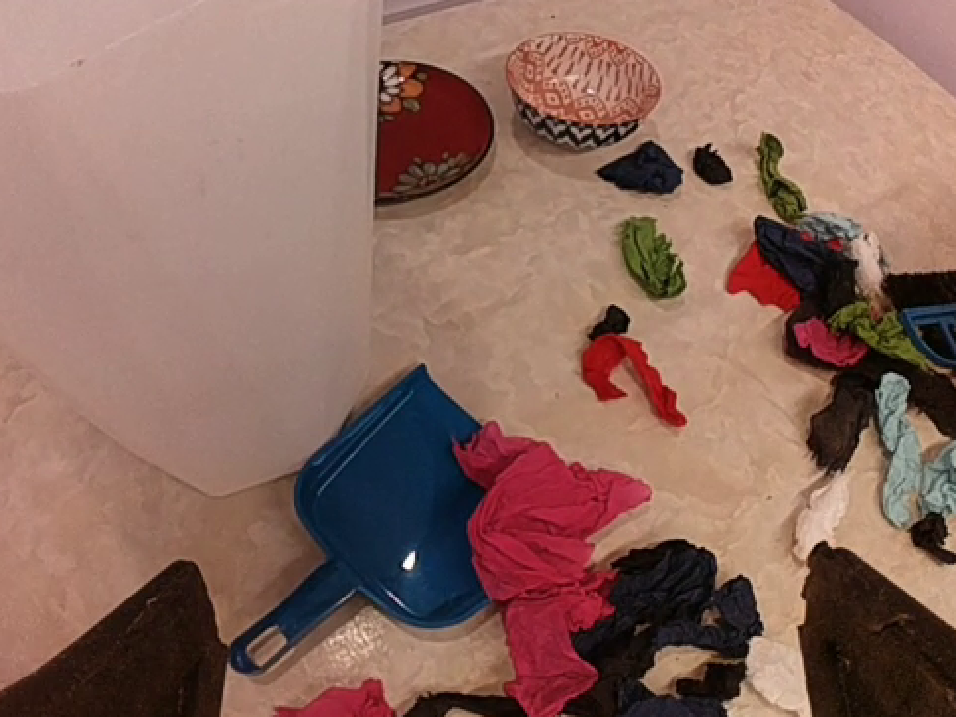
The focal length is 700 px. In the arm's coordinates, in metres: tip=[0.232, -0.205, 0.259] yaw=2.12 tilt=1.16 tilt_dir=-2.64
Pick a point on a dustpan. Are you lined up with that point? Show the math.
Dustpan: pixel (388, 502)
Spot straight below the gripper: (464, 706)
Error right in the picture ≈ -0.040 m
Error up in the picture ≈ 0.107 m
Picture right, in the arm's axes = (cos(yaw), sin(yaw)) = (cos(2.12), sin(2.12)) = (-0.522, 0.853)
Picture up, in the arm's axes = (-sin(yaw), cos(yaw)) = (-0.853, -0.522)
Move = error right * picture right + error up * picture up = -0.040 * (-0.522, 0.853) + 0.107 * (-0.853, -0.522) = (-0.070, -0.090) m
New position = tip + move = (0.232, -0.205) + (-0.070, -0.090) = (0.162, -0.295) m
Distance to move = sqrt((-0.070)^2 + (-0.090)^2) = 0.114 m
Lined up (within 0.02 m)? 0.114 >= 0.02, so no
